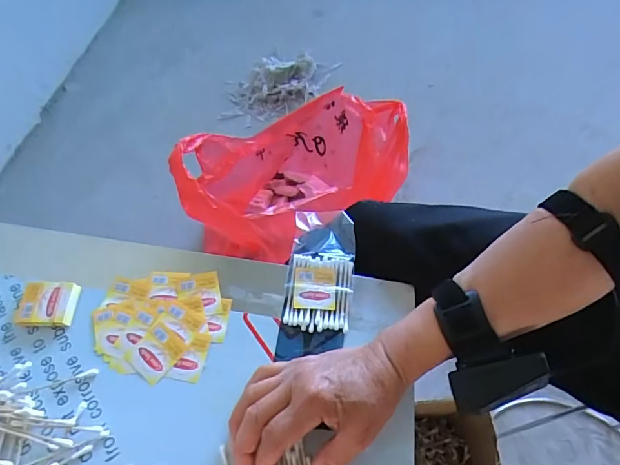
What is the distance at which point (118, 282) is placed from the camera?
42.3 cm

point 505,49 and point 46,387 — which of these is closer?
point 46,387

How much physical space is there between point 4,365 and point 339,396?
29.3cm

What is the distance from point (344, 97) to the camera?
2.830 ft

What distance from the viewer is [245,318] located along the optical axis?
41.5 centimetres

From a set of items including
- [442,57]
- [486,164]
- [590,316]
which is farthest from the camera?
[442,57]

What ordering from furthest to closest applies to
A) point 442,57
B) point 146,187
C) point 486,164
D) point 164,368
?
point 442,57 → point 486,164 → point 146,187 → point 164,368

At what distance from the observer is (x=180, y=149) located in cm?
69.2

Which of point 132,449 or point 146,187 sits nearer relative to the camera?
point 132,449

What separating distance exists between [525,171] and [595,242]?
3.323ft

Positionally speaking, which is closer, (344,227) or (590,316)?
(590,316)

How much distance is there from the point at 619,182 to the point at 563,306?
0.317ft

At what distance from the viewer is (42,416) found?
0.353 metres

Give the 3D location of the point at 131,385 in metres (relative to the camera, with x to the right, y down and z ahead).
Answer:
(-0.154, 0.131, 0.376)

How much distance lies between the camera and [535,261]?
32.4 centimetres

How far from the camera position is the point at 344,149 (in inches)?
36.72

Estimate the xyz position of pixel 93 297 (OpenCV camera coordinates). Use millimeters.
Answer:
(-206, 62, 416)

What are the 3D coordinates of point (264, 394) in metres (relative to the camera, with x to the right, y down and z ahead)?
(-0.035, 0.126, 0.345)

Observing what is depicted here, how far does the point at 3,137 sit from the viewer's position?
1099 millimetres

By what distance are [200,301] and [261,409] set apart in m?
0.129

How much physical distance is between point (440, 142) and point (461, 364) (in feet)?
3.292

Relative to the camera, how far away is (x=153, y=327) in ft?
1.313

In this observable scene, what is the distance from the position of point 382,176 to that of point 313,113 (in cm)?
22.0
